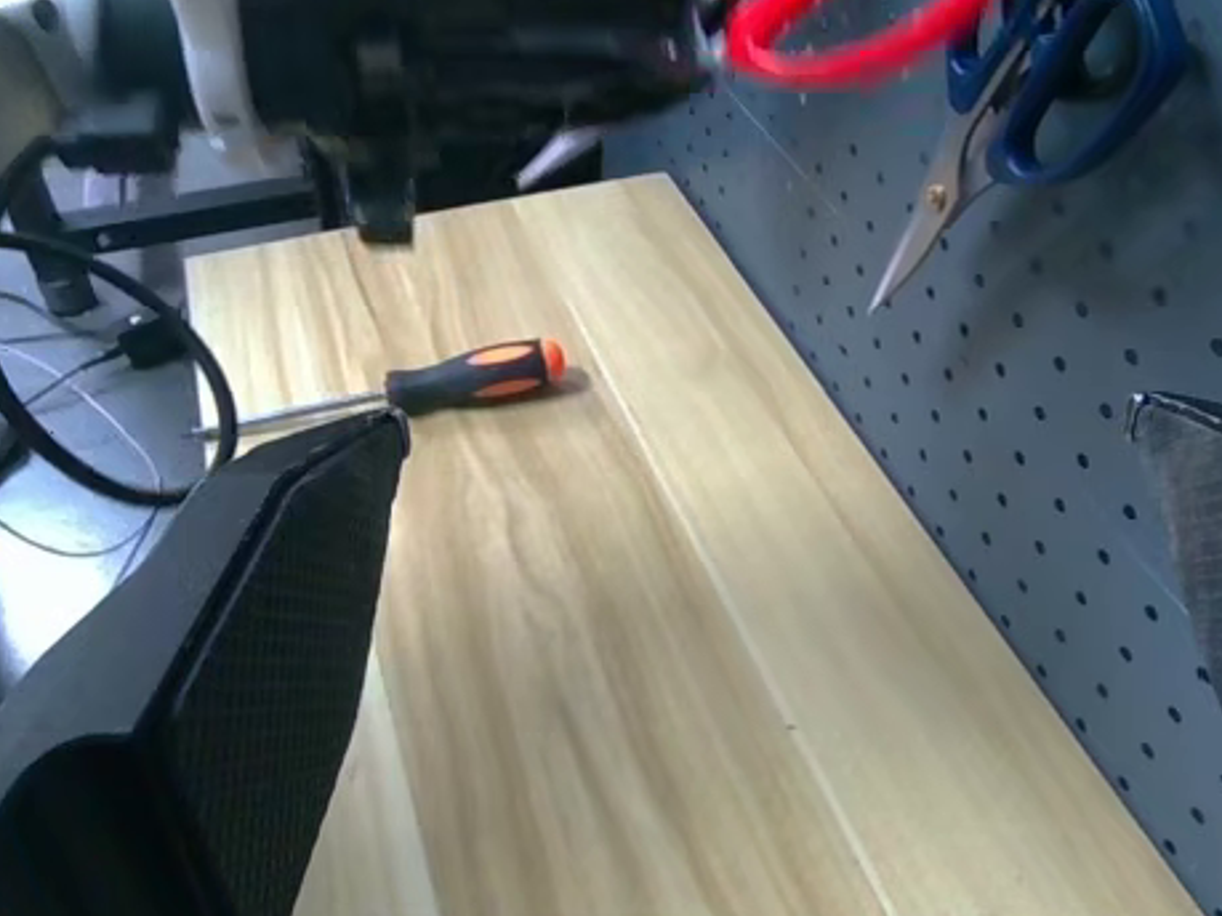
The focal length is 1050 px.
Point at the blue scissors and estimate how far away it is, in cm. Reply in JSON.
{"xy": [1005, 83], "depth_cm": 30.0}
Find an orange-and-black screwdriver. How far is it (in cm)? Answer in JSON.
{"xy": [504, 374], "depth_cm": 49.9}
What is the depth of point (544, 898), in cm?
33.6
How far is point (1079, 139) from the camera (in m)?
0.300
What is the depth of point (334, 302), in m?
0.558
